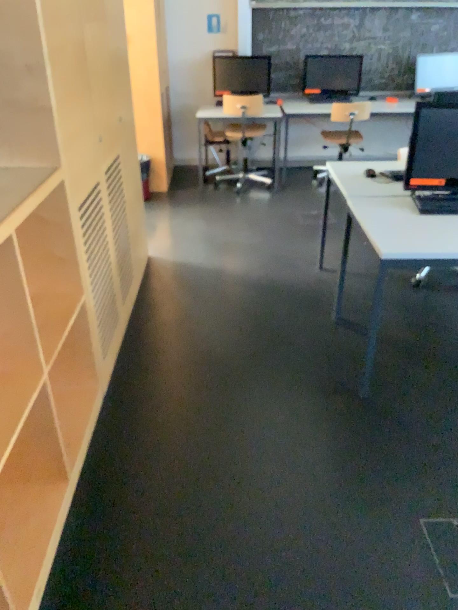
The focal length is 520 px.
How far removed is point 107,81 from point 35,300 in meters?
1.34

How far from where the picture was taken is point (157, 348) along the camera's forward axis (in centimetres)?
274

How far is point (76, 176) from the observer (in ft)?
6.80

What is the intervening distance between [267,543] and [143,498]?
48cm

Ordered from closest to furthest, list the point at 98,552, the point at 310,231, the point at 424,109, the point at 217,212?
the point at 98,552, the point at 424,109, the point at 310,231, the point at 217,212

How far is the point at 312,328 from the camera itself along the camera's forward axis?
2902 millimetres

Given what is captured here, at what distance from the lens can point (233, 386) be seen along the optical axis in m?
2.45

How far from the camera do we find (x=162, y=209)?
4.73 metres

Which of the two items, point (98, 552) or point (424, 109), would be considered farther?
point (424, 109)

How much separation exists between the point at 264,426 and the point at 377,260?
2.76ft

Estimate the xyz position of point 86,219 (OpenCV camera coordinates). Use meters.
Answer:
(-0.60, -0.33, 2.16)

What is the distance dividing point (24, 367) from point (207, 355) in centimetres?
119

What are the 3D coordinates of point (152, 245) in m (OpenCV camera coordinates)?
(-0.58, -0.41, 3.99)

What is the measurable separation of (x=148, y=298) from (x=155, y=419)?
113 centimetres

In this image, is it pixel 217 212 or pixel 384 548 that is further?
pixel 217 212

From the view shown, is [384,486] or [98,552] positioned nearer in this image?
[98,552]

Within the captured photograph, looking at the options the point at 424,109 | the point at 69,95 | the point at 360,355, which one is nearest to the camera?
the point at 69,95

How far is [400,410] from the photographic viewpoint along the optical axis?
2289 millimetres

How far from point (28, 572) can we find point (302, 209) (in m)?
3.78

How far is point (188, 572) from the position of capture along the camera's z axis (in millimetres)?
1624

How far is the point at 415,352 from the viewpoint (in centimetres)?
268

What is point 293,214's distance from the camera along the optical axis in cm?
461

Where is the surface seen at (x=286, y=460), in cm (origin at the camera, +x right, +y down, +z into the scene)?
(23, 64, 204)
